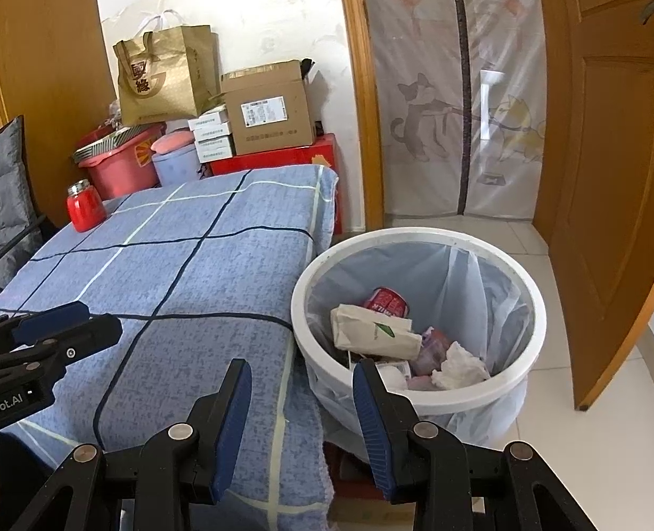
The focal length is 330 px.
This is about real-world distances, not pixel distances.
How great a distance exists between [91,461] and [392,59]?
55.42 inches

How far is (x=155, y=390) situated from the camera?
223mm

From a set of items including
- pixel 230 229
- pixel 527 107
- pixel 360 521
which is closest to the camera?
pixel 230 229

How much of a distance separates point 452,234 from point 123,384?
381 mm

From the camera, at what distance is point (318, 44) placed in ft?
2.923

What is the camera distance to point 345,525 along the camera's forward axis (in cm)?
50.8

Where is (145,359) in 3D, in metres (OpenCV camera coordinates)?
(-0.161, 0.082, 0.250)

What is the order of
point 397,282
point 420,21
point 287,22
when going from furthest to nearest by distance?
point 420,21 → point 287,22 → point 397,282

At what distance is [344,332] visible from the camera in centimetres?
30.8

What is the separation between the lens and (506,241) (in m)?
1.290

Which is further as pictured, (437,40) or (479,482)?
(437,40)

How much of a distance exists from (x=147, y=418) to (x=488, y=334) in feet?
1.170

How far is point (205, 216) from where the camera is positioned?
0.499 m

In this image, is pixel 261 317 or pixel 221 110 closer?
pixel 261 317

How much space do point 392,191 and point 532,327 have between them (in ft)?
4.223

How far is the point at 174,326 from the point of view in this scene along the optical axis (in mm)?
282

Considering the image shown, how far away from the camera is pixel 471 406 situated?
0.196 meters

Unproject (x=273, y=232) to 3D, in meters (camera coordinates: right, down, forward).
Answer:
(-0.068, -0.043, 0.413)

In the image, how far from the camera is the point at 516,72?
1.029 metres

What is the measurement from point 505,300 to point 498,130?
121.9 centimetres

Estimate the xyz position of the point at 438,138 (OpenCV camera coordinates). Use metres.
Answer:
(0.481, -0.548, 1.277)

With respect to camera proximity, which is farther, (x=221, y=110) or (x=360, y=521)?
(x=221, y=110)

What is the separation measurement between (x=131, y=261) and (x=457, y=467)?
47.2 cm
